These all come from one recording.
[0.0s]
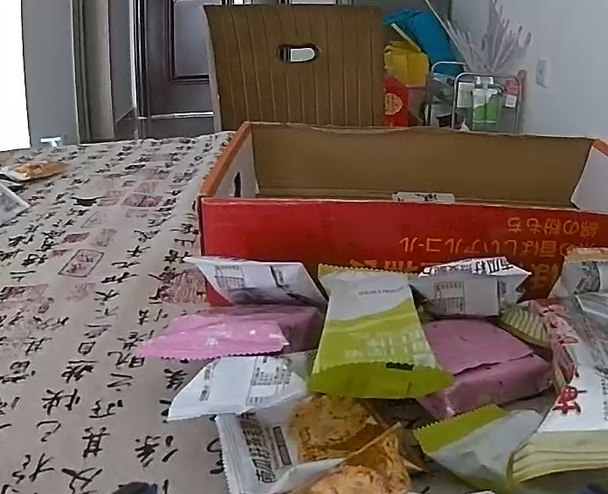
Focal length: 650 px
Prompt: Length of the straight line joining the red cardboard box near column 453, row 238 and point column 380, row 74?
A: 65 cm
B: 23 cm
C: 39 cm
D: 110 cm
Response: D: 110 cm

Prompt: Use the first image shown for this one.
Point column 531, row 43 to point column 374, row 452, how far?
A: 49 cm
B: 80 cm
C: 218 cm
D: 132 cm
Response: C: 218 cm

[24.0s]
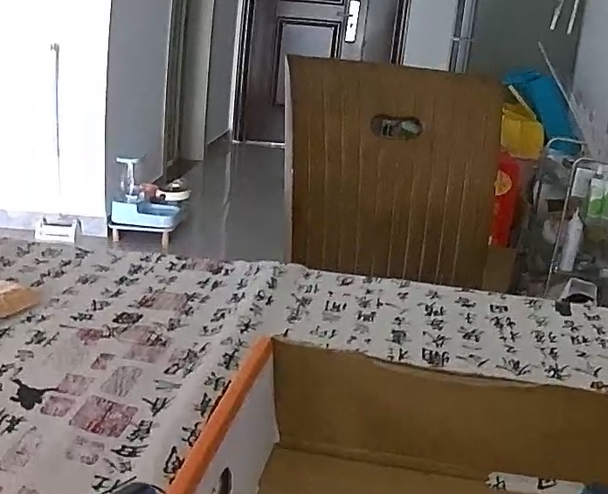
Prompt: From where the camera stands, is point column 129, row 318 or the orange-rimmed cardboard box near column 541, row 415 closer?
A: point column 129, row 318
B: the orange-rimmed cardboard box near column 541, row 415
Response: B: the orange-rimmed cardboard box near column 541, row 415

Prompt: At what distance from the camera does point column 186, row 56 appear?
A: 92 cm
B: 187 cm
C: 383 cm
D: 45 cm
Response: C: 383 cm

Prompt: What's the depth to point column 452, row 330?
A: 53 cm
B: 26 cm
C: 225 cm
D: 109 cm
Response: A: 53 cm

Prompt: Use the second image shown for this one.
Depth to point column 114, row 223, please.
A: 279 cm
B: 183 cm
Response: A: 279 cm

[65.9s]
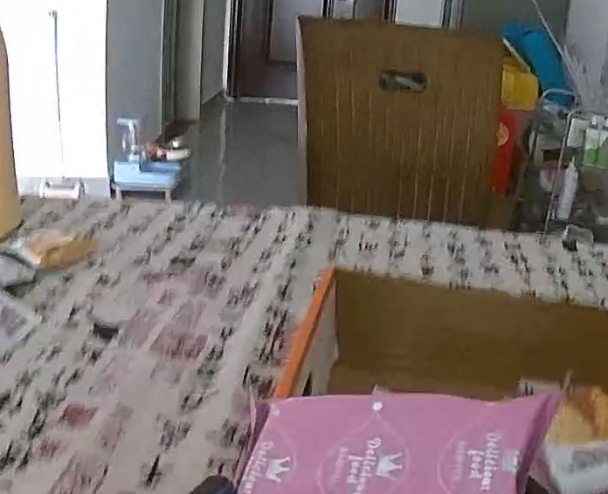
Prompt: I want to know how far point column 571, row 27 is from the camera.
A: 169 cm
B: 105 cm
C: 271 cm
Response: C: 271 cm

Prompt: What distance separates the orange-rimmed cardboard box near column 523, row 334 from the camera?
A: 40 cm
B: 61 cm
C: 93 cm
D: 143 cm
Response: A: 40 cm

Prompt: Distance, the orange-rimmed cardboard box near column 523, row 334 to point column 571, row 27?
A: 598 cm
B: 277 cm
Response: B: 277 cm

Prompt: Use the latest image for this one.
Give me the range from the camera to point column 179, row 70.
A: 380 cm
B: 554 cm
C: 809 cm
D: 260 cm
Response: A: 380 cm

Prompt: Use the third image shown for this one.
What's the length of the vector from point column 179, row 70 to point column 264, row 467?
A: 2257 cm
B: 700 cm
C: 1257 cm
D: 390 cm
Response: D: 390 cm

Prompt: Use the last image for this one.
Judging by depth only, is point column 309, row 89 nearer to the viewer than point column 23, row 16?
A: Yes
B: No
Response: A: Yes

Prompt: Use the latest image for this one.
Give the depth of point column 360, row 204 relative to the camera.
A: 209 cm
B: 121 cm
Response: B: 121 cm

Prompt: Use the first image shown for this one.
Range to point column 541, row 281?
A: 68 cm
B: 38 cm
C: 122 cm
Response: B: 38 cm

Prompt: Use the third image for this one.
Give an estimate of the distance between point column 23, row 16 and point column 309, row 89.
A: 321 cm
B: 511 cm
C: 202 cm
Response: C: 202 cm

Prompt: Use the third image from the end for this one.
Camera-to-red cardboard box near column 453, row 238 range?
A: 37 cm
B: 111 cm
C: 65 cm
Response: A: 37 cm

